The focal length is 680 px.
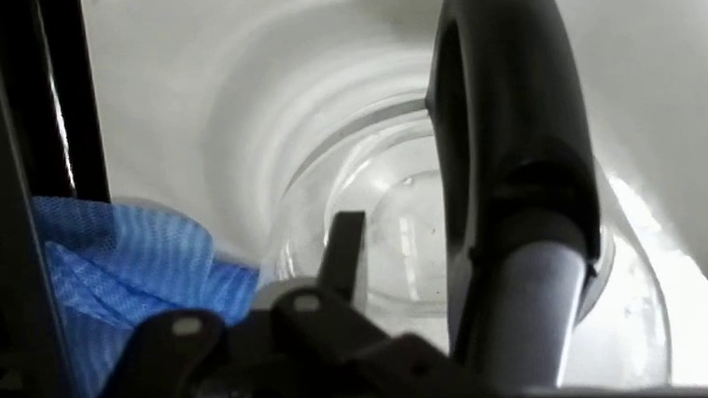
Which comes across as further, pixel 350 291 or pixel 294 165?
pixel 294 165

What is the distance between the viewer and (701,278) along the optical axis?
0.324 m

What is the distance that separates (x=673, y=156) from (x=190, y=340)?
0.242 metres

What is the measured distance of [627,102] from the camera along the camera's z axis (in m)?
0.269

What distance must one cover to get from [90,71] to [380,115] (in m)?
0.114

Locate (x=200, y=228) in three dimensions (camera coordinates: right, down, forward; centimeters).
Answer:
(-6.7, 1.3, 31.2)

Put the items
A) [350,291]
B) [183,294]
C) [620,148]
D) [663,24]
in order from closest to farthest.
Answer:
[350,291], [663,24], [620,148], [183,294]

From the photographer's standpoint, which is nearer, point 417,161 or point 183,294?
point 417,161

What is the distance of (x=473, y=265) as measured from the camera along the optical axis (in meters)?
0.147

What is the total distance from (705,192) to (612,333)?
0.091 meters

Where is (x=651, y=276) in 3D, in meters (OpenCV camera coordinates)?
(0.143, 0.037, 0.320)

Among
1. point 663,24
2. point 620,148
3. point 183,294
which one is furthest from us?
point 183,294

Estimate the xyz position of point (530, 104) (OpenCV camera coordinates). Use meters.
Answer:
(0.040, -0.021, 0.150)

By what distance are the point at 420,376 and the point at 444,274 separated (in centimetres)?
23.2

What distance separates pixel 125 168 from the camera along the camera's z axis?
0.298 metres

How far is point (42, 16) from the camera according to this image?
26.0 cm

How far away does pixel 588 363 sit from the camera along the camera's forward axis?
1.174ft

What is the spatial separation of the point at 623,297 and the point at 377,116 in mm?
156

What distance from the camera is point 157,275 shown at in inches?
12.35

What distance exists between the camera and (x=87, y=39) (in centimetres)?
26.5

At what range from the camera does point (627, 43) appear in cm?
25.5

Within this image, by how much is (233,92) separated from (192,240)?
0.073 meters

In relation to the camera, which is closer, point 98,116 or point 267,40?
point 267,40
